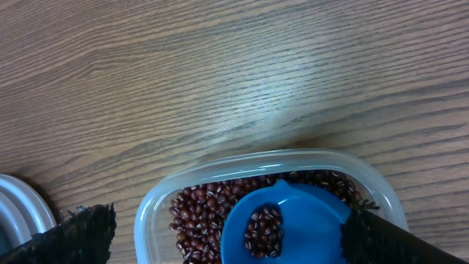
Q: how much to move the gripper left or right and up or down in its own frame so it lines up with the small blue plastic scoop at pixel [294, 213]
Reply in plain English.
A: Move 4.5 centimetres right and 5.6 centimetres down.
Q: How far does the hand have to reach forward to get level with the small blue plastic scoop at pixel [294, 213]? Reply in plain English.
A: Roughly 6.1 centimetres ahead of the tips.
